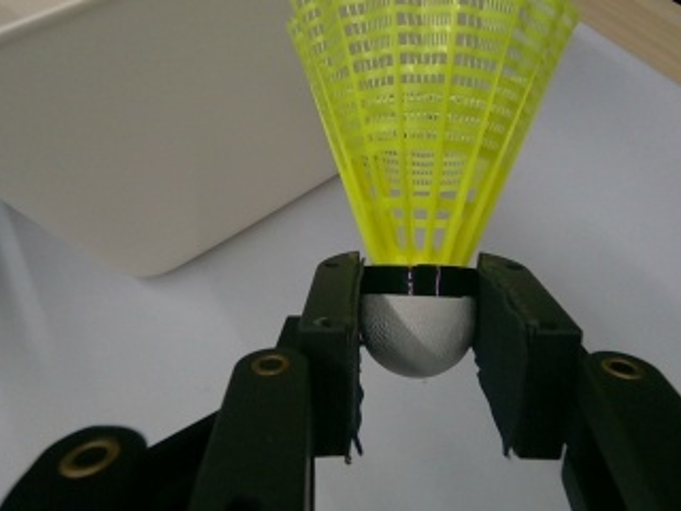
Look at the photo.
Operator: camera to the point at column 169, row 105 distance pls
[mm] A rough figure will do. Just the number.
Robot: 170
Operator: Give me the depth of the point at column 60, row 377. [mm] A rough figure will do. Just the number.
Robot: 241
Operator: If I'm looking through this camera, how far away is the point at column 439, row 235 in mm? A rough figure will do. Just the number.
Robot: 81
Operator: Range to the point at column 45, row 103 in mm? A rough figure will do. Just the number.
Robot: 146
Operator: how much behind the point at column 145, row 211 is the point at column 345, row 201
[mm] A rough figure will do. Just the number.
Robot: 61
Operator: How distant is the point at column 439, row 235 from the point at column 169, row 105 in mm? A rough figure will do. Just the number.
Robot: 128
Operator: What's the range from the camera to the point at column 420, row 463 in mm? A rough figure will do. Just the number.
Robot: 199
Operator: Kindly provide the distance between the point at column 45, row 103 and the point at column 145, row 211. [mm] A rough figure will do. Just the number.
Robot: 67
